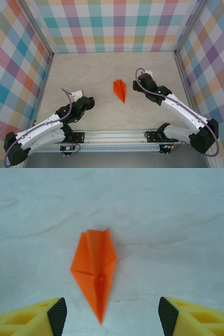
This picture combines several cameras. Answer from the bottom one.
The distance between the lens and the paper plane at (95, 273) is 27 cm.
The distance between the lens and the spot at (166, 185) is 35 cm.
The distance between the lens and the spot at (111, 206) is 35 cm.
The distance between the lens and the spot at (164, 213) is 32 cm.
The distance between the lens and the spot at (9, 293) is 32 cm.
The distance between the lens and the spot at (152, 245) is 31 cm.
